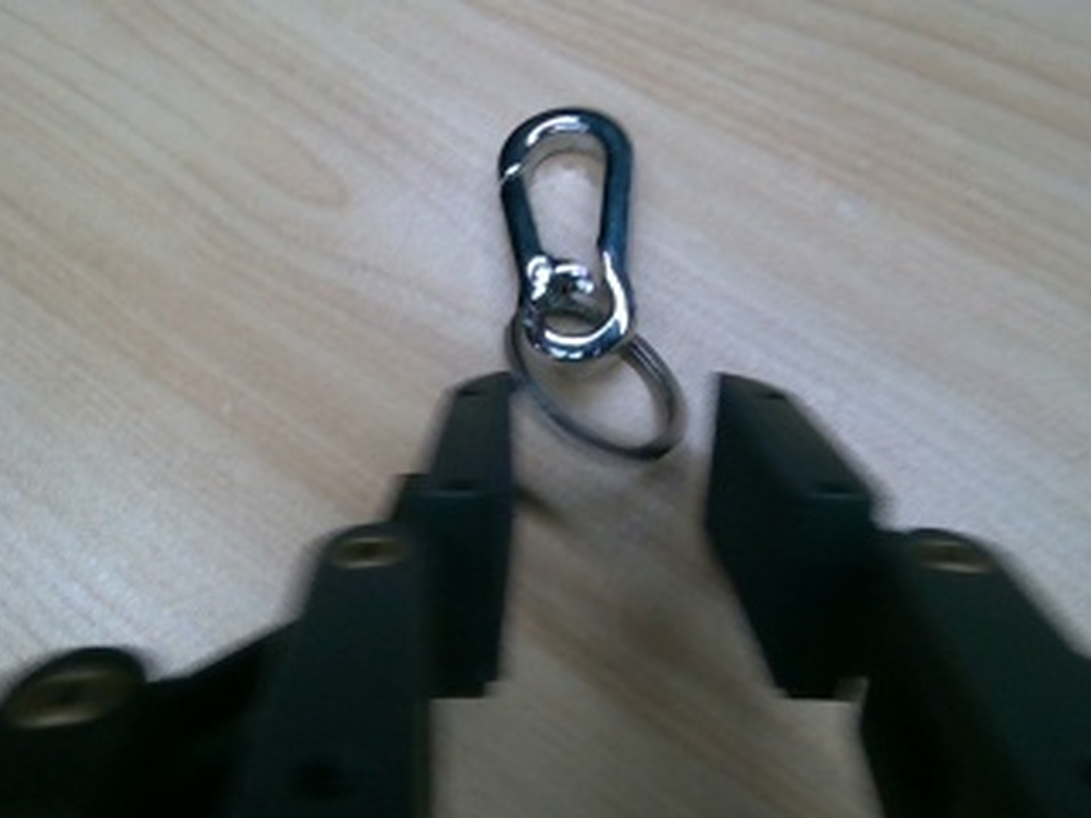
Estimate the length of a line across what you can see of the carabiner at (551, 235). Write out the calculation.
True size ≈ 1.9 cm
Endpoints: (509, 235), (625, 235)
Size in the image = 625 − 509 = 116 px
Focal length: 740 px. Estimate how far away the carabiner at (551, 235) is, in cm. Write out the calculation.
Depth = focal length × true size ÷ size in the image = 740 × 1.9 ÷ 116 = 12.1 cm
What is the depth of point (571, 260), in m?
0.123
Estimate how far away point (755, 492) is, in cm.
8.0
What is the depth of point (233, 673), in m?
0.064
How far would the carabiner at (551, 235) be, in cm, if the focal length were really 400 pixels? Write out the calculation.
Depth = focal length × true size ÷ size in the image = 400 × 1.9 ÷ 116 = 6.6 cm
